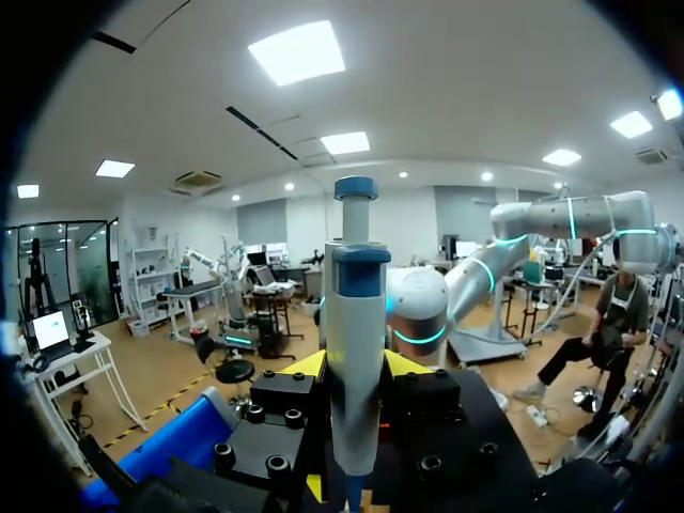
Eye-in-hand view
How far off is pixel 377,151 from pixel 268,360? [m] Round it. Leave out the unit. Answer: 3.3
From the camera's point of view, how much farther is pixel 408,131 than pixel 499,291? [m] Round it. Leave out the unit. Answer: 0.5
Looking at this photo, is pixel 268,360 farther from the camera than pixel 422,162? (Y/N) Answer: N
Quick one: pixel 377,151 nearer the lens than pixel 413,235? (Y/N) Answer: Y
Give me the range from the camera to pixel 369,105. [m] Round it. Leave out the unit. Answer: 1.9
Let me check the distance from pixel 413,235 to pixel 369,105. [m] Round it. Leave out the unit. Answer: 3.6
